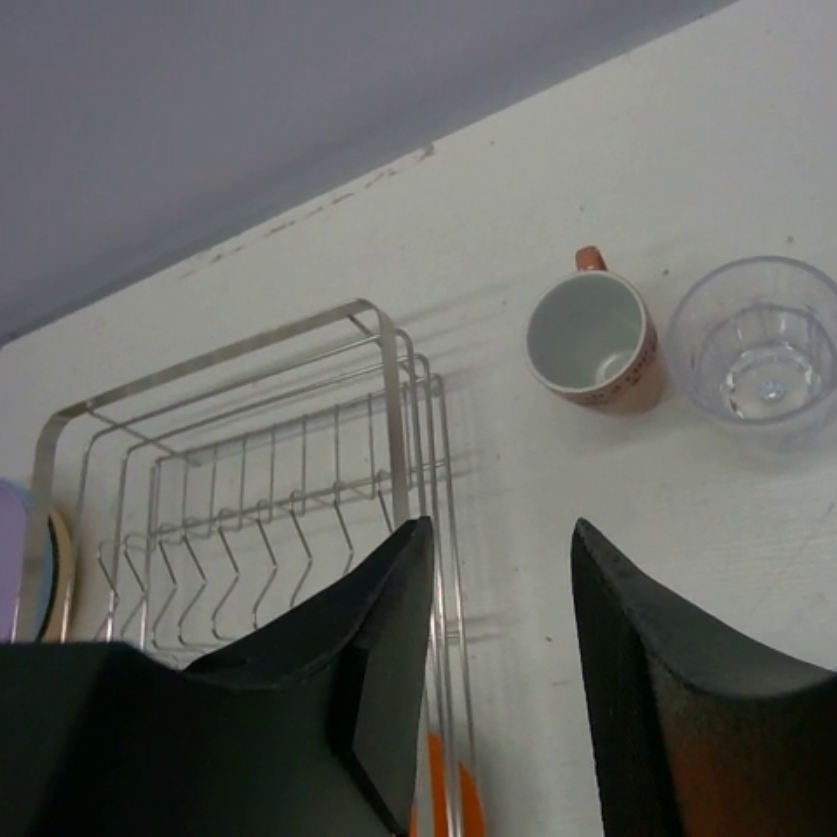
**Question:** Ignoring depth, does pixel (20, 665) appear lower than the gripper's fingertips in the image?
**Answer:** Yes.

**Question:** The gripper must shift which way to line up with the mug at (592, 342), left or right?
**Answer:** Right for the mug at (592, 342).

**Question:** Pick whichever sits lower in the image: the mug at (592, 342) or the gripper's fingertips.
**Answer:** In the image, the gripper's fingertips appear lower than the mug at (592, 342).

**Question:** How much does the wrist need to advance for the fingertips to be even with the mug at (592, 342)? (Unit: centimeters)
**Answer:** 22.2 cm forward.

